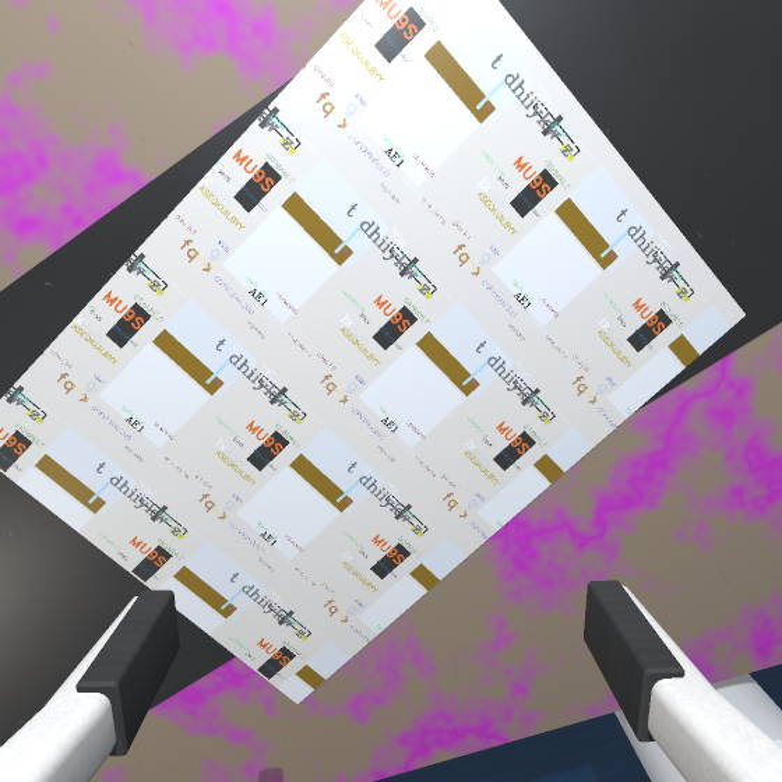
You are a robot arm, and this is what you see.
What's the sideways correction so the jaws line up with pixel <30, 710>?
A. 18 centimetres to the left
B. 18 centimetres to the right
A.
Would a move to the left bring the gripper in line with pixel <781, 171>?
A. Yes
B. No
B.
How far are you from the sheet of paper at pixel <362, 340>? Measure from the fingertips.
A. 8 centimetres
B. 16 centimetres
B.
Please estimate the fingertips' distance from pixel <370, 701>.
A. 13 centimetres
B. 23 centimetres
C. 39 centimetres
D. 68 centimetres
B.
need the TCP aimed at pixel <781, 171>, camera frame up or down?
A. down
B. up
B.
